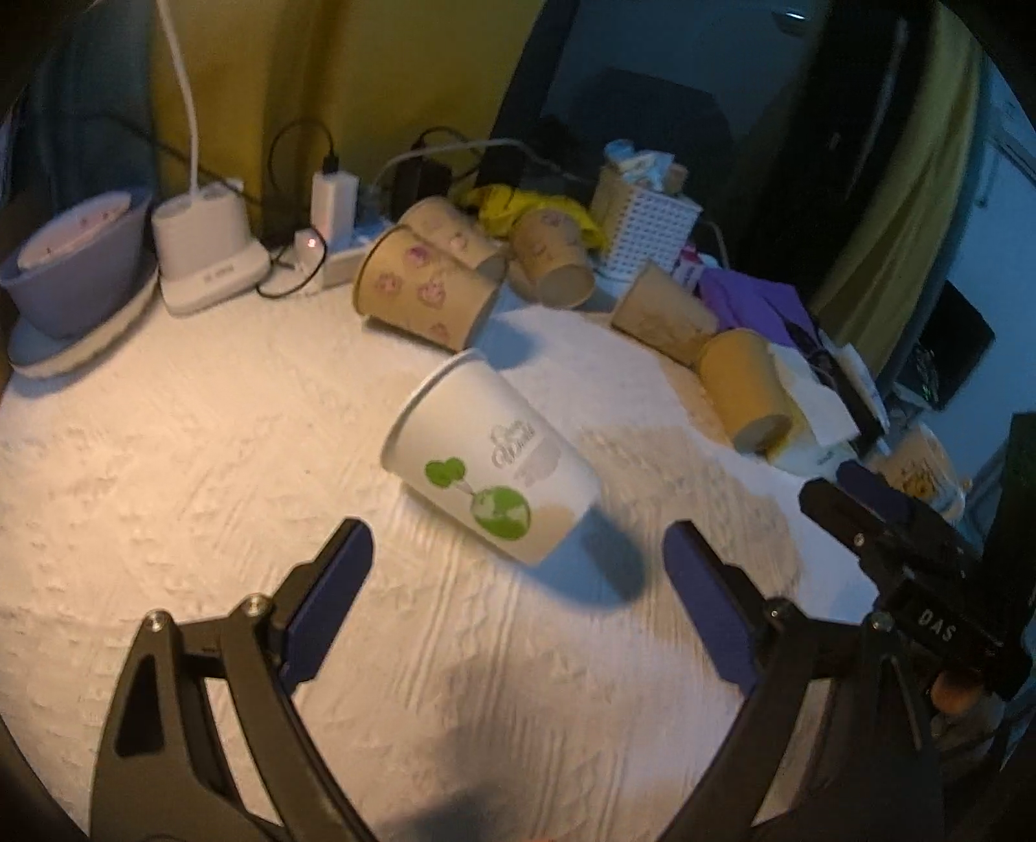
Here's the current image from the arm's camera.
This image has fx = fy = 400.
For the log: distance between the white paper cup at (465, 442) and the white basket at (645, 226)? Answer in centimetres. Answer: about 35.5 centimetres
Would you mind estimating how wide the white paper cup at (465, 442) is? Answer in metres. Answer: about 0.057 metres
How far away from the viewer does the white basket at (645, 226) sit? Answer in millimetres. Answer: about 379 millimetres
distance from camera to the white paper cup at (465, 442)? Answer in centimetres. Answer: about 15.2 centimetres
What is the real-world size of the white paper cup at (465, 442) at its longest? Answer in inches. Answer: about 3.2 inches
